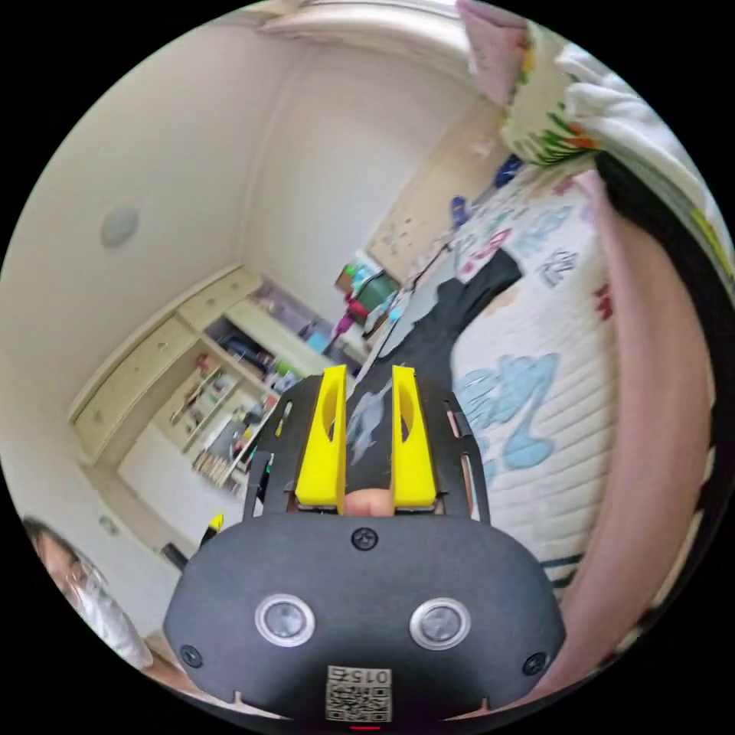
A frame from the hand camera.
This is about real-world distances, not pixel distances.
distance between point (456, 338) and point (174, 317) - 235.5 inches
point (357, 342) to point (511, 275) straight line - 157.4 inches
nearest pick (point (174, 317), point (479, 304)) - point (479, 304)
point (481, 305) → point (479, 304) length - 0.3 inches
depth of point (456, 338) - 22.9 inches
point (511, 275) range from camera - 18.4 inches
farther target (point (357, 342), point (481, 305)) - point (357, 342)
